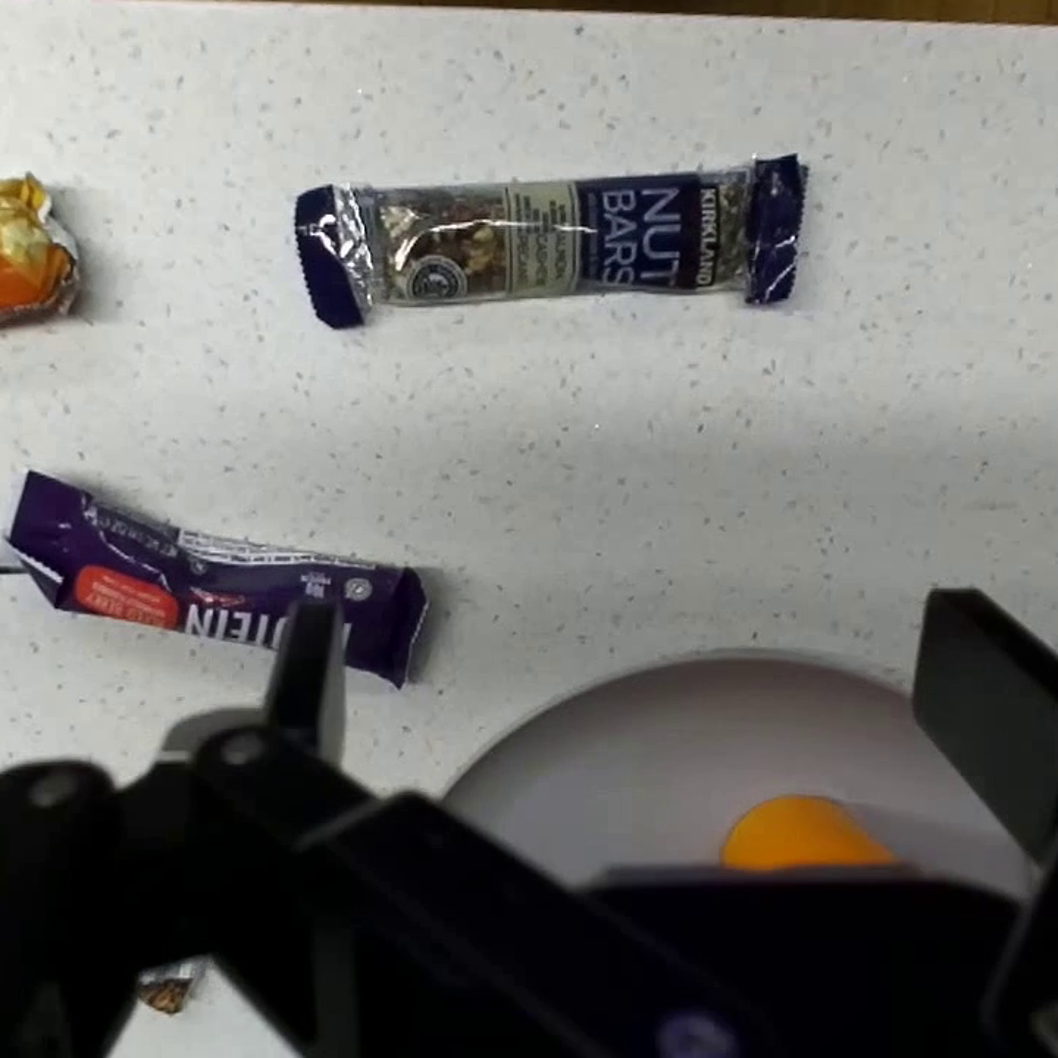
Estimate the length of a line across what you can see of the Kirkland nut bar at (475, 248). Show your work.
Actual span: about 16.1 cm
Endpoints: (300, 259), (799, 228)
Span in pixels = sqrt((799 - 300)^2 + (259 - 228)^2) = 500 px
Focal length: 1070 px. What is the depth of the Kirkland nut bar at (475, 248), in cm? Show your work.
Distance = focal length * actual span / span in pixels = 1070 * 16.1 / 500 = 34.5 cm
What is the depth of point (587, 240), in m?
0.340
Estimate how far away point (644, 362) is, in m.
0.372
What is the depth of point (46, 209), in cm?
33.6
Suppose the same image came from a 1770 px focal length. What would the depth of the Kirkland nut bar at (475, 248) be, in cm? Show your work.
Distance = focal length * actual span / span in pixels = 1770 * 16.1 / 500 = 57.0 cm
